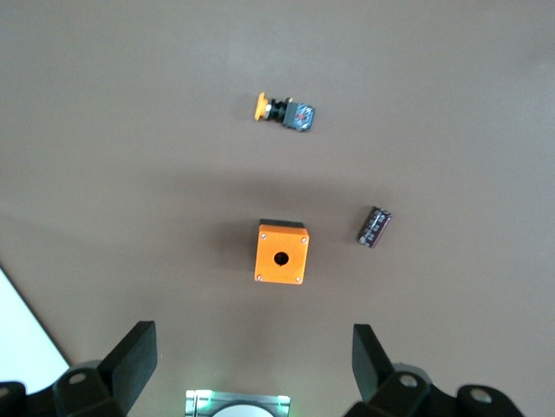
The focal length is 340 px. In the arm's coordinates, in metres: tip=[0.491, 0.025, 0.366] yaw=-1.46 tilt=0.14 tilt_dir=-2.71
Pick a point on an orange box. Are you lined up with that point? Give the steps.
Orange box: at (282, 251)
Where the gripper would land: (259, 189)
Gap right in the picture ≈ 0.031 m
Gap up in the picture ≈ -0.081 m
Picture right, in the arm's axes = (cos(yaw), sin(yaw)) = (cos(-1.46), sin(-1.46)) = (0.111, -0.994)
Picture up, in the arm's axes = (-sin(yaw), cos(yaw)) = (0.994, 0.111)
Move = gap right × picture right + gap up × picture up = 0.031 × (0.111, -0.994) + (-0.081) × (0.994, 0.111) = (-0.077, -0.040) m
Goal = tip + move = (0.491, 0.025) + (-0.077, -0.040) = (0.414, -0.015) m
Length of the move = √((-0.077)² + (-0.040)²) = 0.087 m
Lined up (within 0.02 m)? 0.087 ≥ 0.02, so no
